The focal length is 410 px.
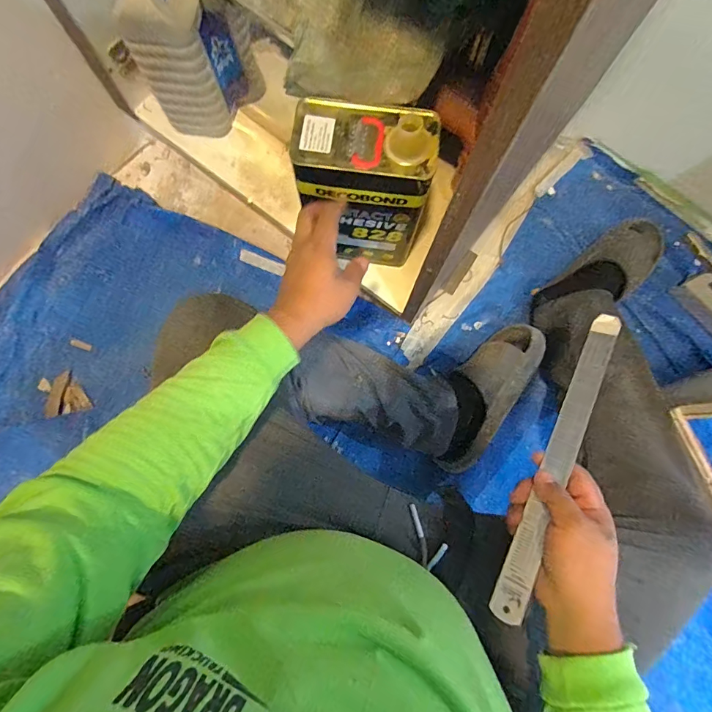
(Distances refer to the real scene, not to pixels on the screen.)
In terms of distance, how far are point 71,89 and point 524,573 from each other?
1.04m

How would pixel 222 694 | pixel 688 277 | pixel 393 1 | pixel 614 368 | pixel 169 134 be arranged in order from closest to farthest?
pixel 222 694 < pixel 393 1 < pixel 614 368 < pixel 169 134 < pixel 688 277

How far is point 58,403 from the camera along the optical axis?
0.75 metres

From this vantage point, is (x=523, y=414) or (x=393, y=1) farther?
(x=523, y=414)

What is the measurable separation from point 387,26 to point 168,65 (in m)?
0.34

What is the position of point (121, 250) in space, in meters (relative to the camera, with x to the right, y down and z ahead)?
(-0.449, -0.203, 0.784)

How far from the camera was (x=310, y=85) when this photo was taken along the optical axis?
475 millimetres

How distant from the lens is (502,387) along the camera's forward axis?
668mm

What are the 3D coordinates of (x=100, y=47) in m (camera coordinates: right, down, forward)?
(-0.391, -0.472, 0.627)

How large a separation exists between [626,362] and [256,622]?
652 millimetres

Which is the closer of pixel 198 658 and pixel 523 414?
pixel 198 658

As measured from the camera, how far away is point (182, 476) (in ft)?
1.14

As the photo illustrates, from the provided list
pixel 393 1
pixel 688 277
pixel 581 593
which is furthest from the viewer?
pixel 688 277

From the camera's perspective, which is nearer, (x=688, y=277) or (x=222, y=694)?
(x=222, y=694)

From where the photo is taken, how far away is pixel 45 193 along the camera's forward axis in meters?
0.84

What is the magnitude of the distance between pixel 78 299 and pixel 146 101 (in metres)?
0.39

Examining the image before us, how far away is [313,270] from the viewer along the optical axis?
1.341 ft

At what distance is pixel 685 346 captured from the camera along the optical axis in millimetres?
797

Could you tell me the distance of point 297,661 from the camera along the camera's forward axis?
237 mm

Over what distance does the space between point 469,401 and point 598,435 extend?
18.3 cm

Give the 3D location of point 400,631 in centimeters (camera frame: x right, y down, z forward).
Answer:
(2.8, 17.6, 26.2)

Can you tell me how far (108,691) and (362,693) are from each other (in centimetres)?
13.1

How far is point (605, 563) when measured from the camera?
34.4 cm
